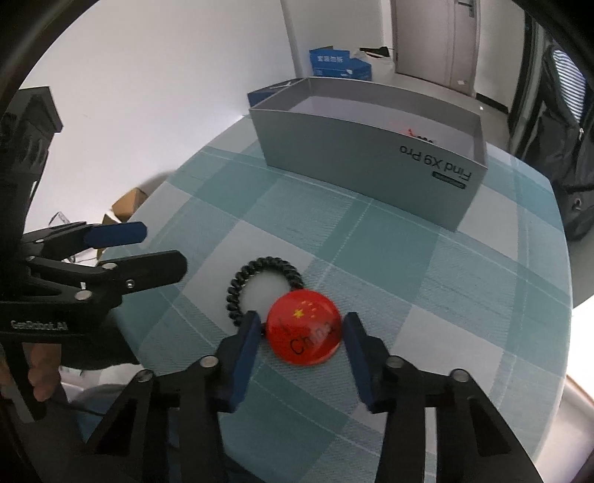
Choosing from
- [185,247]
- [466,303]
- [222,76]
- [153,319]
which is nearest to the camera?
[466,303]

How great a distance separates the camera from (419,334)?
4.48 inches

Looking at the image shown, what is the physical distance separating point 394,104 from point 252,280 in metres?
0.201

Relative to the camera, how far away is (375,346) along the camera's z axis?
84mm

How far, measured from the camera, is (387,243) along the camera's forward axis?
0.483 feet

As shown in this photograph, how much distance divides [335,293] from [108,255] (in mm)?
241

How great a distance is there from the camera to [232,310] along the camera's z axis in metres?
0.132

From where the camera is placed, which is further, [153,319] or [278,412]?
[153,319]

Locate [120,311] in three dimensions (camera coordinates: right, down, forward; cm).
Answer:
(-15.9, 4.7, 14.9)

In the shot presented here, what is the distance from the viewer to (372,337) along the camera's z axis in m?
0.090

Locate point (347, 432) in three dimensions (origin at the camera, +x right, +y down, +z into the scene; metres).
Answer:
(0.023, 0.091, 0.093)

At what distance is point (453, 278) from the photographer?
0.126 meters

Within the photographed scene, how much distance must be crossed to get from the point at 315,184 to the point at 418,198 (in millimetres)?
85

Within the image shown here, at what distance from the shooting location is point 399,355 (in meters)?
0.110

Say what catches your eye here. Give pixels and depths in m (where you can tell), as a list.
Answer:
- black coiled hair tie (238, 294)
- round red badge (304, 333): 0.111 m
- open grey box (371, 163): 0.141 m

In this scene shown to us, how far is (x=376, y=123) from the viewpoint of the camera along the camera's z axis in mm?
197

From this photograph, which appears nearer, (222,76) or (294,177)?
(294,177)

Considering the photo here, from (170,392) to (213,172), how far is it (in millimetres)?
217
